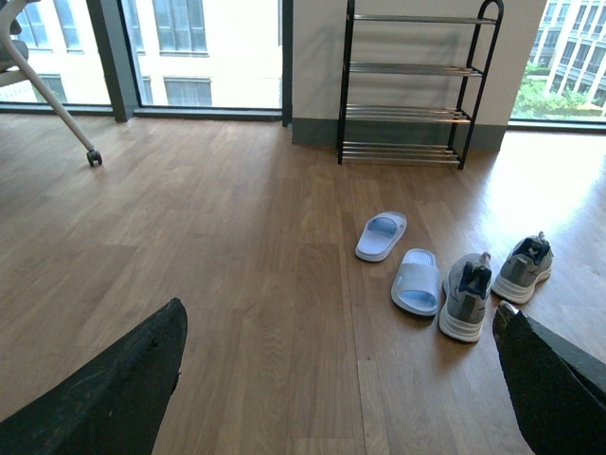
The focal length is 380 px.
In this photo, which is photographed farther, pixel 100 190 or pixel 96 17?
pixel 96 17

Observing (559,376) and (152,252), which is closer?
(559,376)

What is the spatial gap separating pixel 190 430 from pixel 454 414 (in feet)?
1.402

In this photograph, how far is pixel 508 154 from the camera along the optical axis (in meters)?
1.631

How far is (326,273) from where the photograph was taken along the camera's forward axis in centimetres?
92.3

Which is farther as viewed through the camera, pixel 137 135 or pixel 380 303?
pixel 137 135

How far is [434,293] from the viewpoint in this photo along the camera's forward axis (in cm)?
80.5

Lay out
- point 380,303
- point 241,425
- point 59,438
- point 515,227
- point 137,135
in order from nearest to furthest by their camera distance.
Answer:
point 59,438, point 241,425, point 380,303, point 515,227, point 137,135

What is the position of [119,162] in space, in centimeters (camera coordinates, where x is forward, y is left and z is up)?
(150.8, 73.5, 28.1)

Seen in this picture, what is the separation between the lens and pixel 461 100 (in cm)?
149.8

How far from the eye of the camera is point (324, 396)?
0.641 metres

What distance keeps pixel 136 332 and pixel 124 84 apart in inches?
82.34

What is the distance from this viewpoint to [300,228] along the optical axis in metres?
1.096

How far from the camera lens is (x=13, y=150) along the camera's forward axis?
5.272ft

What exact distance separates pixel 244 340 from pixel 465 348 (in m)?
0.435

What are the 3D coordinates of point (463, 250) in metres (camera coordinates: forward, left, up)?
(1.010, -0.432, -0.049)

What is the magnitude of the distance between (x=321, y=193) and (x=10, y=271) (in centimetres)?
89.3

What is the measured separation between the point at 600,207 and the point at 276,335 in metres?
1.182

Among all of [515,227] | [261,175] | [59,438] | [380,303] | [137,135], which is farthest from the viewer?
[137,135]

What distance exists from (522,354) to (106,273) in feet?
3.222

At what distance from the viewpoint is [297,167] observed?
1.484 meters

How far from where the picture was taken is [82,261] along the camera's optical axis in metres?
0.952

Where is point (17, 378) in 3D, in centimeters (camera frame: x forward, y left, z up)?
(65.7, 50.1, -25.6)
